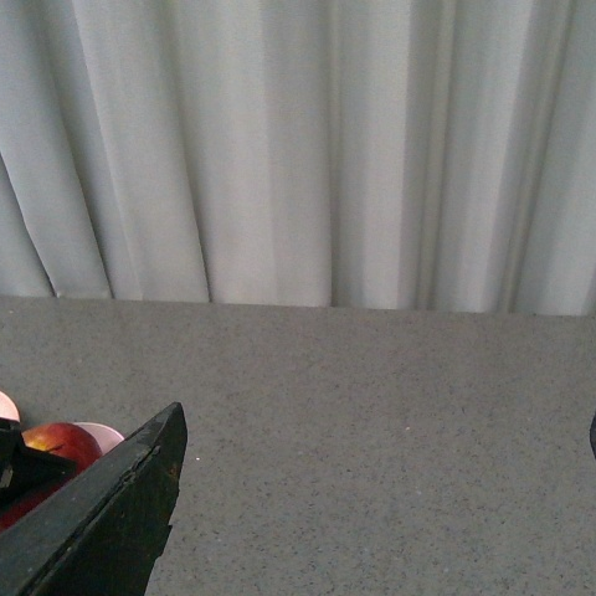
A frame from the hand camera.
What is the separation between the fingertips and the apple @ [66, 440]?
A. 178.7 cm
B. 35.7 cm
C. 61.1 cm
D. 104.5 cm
B

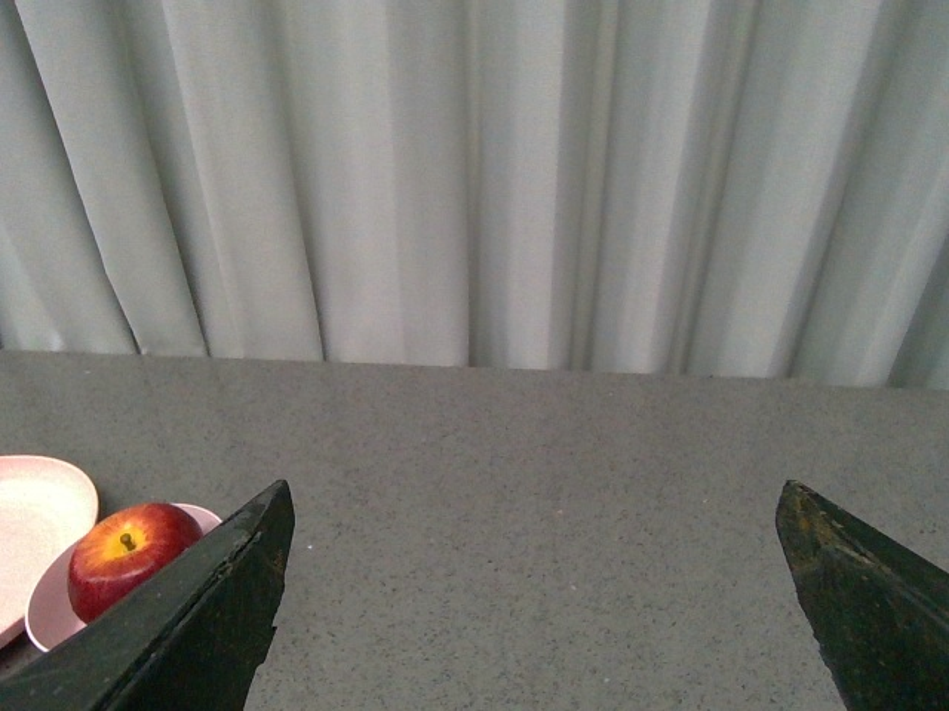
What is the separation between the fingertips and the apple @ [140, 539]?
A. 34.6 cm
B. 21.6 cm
A

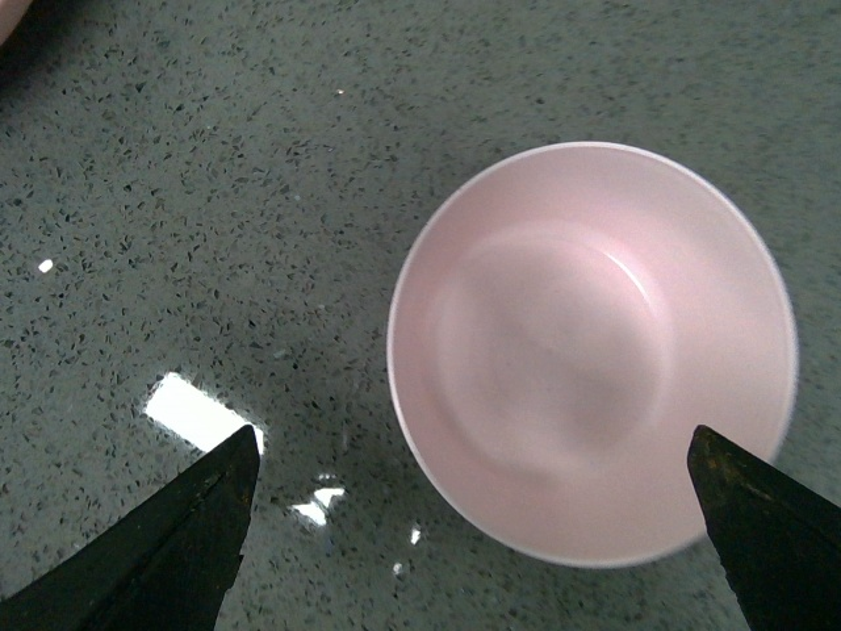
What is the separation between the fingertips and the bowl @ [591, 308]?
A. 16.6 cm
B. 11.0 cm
B

